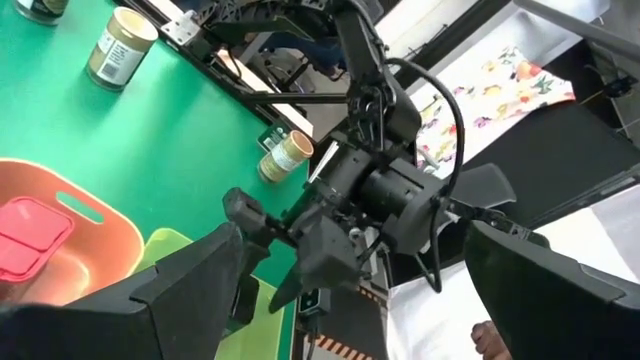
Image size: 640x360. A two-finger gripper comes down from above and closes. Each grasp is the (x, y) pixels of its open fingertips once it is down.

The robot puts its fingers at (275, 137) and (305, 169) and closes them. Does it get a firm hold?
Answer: Yes

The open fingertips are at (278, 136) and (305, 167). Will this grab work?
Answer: Yes

